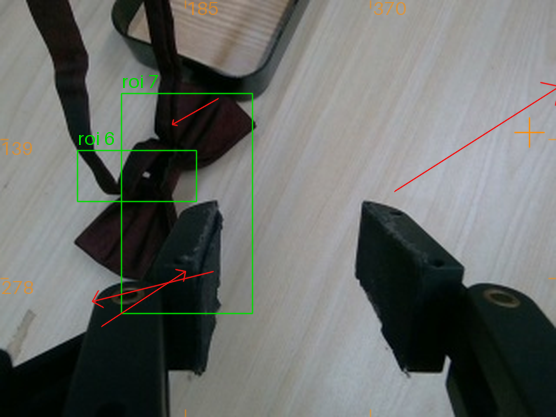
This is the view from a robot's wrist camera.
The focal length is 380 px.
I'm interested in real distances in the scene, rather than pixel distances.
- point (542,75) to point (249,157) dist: 0.19 meters
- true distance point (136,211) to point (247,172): 0.07 meters
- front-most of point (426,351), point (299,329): point (426,351)
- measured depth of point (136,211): 0.21 meters
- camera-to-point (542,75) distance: 0.25 meters
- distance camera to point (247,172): 0.23 meters
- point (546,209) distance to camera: 0.23 meters
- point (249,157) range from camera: 0.23 meters
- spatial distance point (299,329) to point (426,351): 0.14 meters
